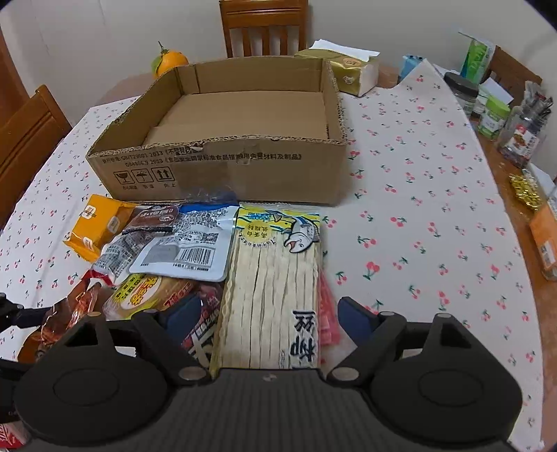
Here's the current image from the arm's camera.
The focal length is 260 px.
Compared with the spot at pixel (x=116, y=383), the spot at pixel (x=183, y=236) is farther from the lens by 15.8 cm.
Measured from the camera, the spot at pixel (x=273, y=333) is 15.1 cm away.
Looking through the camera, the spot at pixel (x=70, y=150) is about 36.8 cm away.
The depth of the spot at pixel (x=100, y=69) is 103.7 cm.
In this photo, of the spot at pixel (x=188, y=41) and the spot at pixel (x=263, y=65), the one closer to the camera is the spot at pixel (x=263, y=65).
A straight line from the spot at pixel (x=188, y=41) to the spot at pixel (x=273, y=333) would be 138.0 cm long.
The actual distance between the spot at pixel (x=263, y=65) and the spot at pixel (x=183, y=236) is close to 30.9 cm.
